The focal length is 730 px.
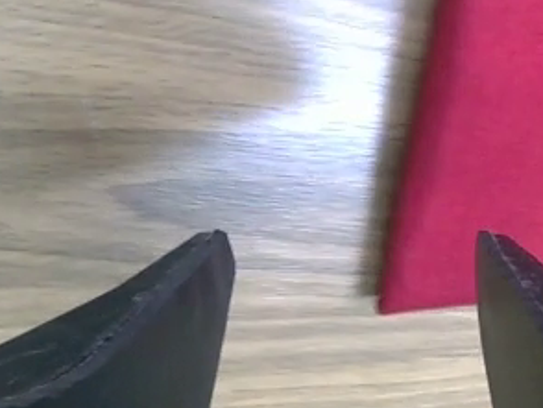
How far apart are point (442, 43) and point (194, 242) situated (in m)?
0.087

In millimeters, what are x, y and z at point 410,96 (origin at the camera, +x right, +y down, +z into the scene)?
(38, -29, 191)

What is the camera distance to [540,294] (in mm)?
102

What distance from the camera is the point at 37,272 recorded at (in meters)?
0.182

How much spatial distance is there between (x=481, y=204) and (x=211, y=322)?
10.2cm

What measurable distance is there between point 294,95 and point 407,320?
8.7 centimetres

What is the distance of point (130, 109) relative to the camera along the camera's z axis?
0.559 feet

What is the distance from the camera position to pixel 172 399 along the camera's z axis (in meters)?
0.115

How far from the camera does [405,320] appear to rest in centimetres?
22.7

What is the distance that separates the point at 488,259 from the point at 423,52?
7.5 cm

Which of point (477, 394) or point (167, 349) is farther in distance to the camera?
point (477, 394)

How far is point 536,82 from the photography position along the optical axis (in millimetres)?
193

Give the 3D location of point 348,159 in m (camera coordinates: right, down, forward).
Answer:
(0.021, -0.012, 0.194)

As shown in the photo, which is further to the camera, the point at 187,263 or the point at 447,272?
the point at 447,272

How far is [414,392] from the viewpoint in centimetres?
24.3

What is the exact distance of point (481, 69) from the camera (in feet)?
0.610

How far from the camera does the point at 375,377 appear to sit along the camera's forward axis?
0.234 meters

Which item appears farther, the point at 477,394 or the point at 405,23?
the point at 477,394

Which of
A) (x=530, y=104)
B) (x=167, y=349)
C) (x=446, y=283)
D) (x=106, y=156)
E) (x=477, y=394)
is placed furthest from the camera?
(x=477, y=394)

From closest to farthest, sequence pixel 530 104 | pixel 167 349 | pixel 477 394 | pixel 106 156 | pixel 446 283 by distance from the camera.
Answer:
pixel 167 349 < pixel 106 156 < pixel 530 104 < pixel 446 283 < pixel 477 394

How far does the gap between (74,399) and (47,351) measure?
1.3cm

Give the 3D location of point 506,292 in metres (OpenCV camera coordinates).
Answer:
(0.038, 0.014, 0.112)
